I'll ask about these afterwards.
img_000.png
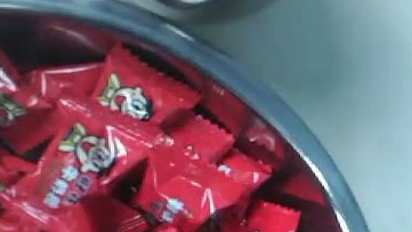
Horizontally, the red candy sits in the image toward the left.
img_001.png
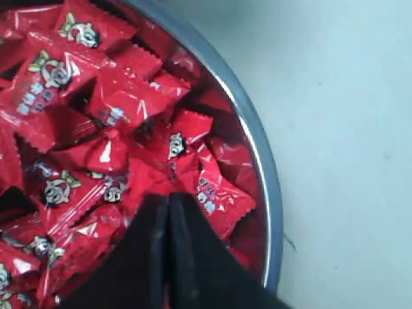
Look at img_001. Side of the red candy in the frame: left.
